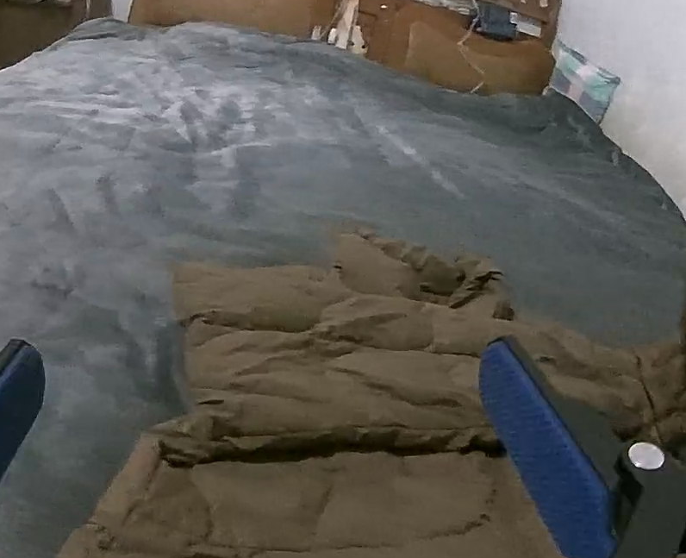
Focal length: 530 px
Is it the case that the dark nightstand seen at [1, 34] is closer to the camera than the brown padded jacket seen at [346, 509]?
=> No
What distance separates pixel [208, 468] from the camera (millimeters)? No need to be exact.
=> About 315 mm.
From where this photo was taken, how far away is pixel [429, 173] (millimeters)? No need to be exact.
=> Close to 1024 mm.
Is pixel [562, 253] or pixel [151, 223] the nearer one?
=> Pixel [151, 223] sits closer.
Compared with pixel [39, 122], is pixel [457, 468] closer to the camera?
=> Yes
So is pixel [60, 268] further from the camera than 200 mm, would you say?
=> Yes
